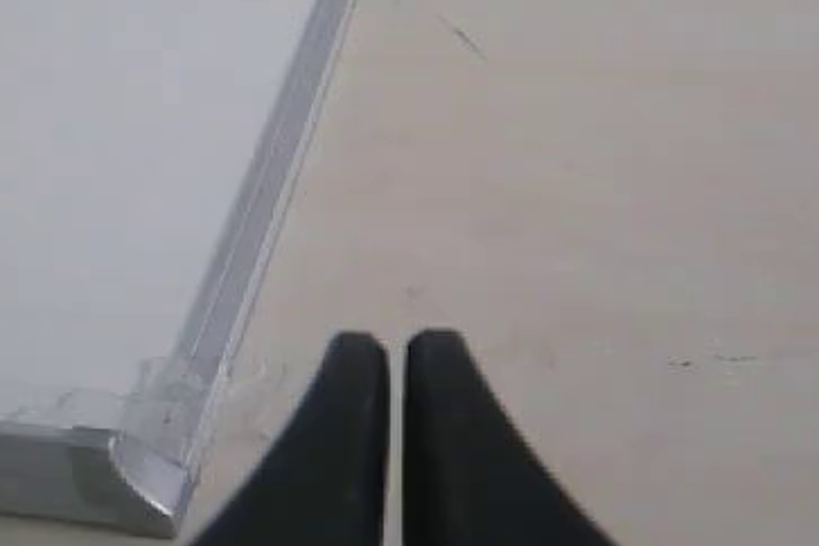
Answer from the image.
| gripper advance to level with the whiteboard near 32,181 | 27 cm |
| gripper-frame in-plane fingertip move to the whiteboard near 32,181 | 14 cm to the left, 9 cm down |
